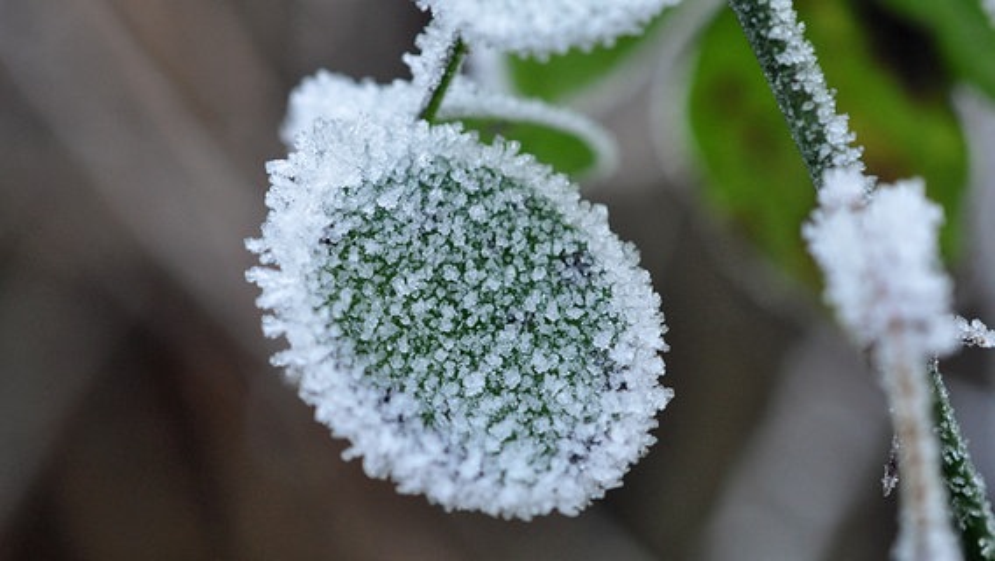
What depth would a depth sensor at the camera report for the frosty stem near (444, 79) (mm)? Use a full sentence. The photo places the frosty stem near (444, 79) at a depth of 93 millimeters.
